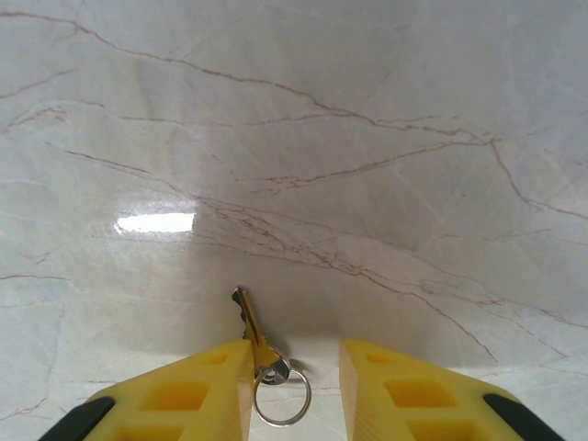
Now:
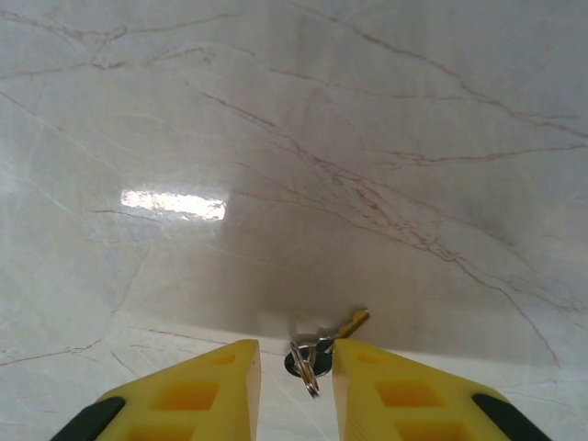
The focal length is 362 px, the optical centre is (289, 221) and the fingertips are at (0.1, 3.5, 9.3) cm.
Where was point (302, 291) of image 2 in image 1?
[222, 324]
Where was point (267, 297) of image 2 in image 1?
[191, 334]
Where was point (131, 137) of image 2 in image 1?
[12, 202]
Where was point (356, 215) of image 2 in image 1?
[251, 244]
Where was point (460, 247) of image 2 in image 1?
[362, 260]
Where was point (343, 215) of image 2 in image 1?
[237, 246]
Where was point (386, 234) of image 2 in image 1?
[285, 258]
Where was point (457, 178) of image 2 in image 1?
[338, 194]
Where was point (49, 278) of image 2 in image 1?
out of view
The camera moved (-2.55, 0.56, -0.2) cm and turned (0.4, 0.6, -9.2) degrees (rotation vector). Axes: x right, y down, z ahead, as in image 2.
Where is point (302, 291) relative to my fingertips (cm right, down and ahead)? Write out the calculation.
Same point in image 1: (222, 324)
Lens distortion: small
Corrected for the turn = (222, 324) rotated by (-0.4, -0.6, 9.2) degrees = (202, 315)
Parallax in x = 202 - 302 = -100 px
Pixels from centre = 202 - 289 = -87 px
Depth = (focal length × move right - pixels from centre × move ahead) / parallax = (362 × (-2.55) - (-87) × (-0.2)) / (-100) = (-923.1 - 17.4) / (-100) = -940.5 / (-100) = 9.4 cm
Right of the camera = (x - centre x) × depth / focal length = (302 - 289) × 9.4 / 362 = 0.3 cm
Down from the camera = (y - centre y) × depth / focal length = (291 - 221) × 9.4 / 362 = 1.8 cm
From the fingertips = (right, down, depth) - fingertips = (0.3, 1.8, 9.4) - (0.1, 3.5, 9.3) = (0.2, -1.7, 0.1) cm
Is that point where the fingertips would close? maybe
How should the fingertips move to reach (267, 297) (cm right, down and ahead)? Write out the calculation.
Same point in image 1: (191, 334)
Lens distortion: small
Corrected for the turn = (191, 334) rotated by (-0.4, -0.6, 9.2) degrees = (170, 320)
Parallax in x = 170 - 267 = -97 px
Pixels from centre = 170 - 289 = -119 px
Depth = (focal length × move right - pixels from centre × move ahead) / parallax = (362 × (-2.55) - (-119) × (-0.2)) / (-97) = (-923.1 - 23.8) / (-97) = -946.9 / (-97) = 9.8 cm
Right of the camera = (x - centre x) × depth / focal length = (267 - 289) × 9.8 / 362 = -0.6 cm
Down from the camera = (y - centre y) × depth / focal length = (297 - 221) × 9.8 / 362 = 2.1 cm
From the fingertips = (right, down, depth) - fingertips = (-0.6, 2.1, 9.8) - (0.1, 3.5, 9.3) = (-0.7, -1.4, 0.5) cm
Is that point where the fingertips would close? maybe
